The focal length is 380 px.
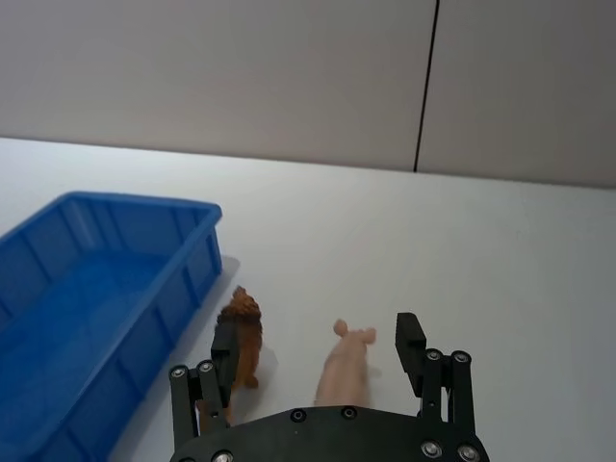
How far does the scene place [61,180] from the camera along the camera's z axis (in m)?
0.581

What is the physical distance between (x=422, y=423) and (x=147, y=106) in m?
0.645

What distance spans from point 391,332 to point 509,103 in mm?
334

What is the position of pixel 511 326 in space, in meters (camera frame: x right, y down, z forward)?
(0.179, 0.083, 0.326)

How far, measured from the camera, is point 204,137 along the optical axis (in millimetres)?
624

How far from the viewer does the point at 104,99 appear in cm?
63.4

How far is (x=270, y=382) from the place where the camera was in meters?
0.294

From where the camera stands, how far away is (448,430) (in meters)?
0.104

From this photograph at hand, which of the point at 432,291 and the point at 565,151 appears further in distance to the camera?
the point at 565,151

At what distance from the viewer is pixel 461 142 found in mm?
512

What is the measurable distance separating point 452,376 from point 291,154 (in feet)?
1.618

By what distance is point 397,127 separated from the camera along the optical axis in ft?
1.727

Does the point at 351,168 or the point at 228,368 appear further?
the point at 351,168

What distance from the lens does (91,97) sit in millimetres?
638

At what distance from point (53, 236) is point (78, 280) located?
0.166ft

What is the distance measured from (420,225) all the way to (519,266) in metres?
0.113

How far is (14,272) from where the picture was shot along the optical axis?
34.0 cm

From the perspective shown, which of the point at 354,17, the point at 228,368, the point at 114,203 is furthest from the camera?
the point at 354,17

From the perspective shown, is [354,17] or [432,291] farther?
[354,17]

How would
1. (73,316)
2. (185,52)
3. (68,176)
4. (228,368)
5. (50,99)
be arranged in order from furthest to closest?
(50,99)
(68,176)
(185,52)
(73,316)
(228,368)

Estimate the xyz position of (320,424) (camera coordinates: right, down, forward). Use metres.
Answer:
(0.004, 0.056, 0.108)

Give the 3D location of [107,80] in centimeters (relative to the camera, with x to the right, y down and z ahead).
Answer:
(-32.2, -24.6, 61.1)

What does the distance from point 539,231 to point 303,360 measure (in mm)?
311
